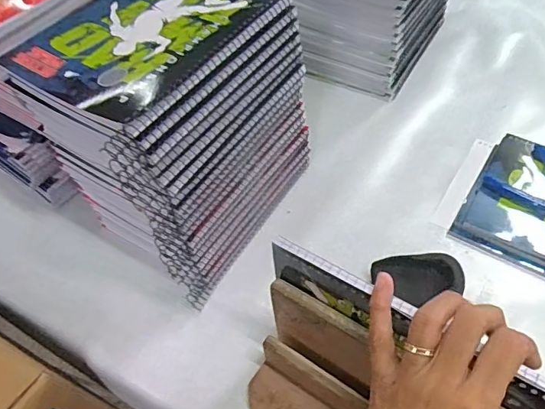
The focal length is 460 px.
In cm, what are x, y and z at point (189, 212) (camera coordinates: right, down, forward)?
(-6.9, 0.7, 39.0)

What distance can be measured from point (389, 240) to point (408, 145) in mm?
140

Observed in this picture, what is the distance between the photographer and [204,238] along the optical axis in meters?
0.427

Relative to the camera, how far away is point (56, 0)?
0.396m

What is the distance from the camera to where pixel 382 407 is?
0.266 m

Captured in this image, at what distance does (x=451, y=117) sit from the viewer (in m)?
0.575

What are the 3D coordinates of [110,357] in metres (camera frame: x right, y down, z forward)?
(-0.151, 0.143, 0.436)

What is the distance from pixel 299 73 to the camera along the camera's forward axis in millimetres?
451

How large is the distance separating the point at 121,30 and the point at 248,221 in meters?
0.209

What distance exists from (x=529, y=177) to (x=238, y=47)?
1.133 ft

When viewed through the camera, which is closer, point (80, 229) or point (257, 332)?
point (257, 332)

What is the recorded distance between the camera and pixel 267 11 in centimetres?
39.0

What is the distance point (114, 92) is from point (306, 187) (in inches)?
9.71

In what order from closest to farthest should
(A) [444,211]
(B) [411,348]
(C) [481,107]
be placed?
(B) [411,348], (A) [444,211], (C) [481,107]

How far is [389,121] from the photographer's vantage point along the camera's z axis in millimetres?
581

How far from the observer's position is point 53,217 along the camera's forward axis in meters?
0.527

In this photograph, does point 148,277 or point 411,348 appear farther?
point 148,277

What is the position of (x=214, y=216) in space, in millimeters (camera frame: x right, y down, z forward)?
(-53, 11, 427)

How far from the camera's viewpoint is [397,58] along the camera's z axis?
21.96 inches

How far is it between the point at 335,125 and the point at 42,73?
336mm

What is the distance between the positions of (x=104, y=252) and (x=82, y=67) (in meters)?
0.210

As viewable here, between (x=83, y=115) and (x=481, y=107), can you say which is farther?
(x=481, y=107)

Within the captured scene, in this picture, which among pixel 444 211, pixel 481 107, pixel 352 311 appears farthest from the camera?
pixel 481 107
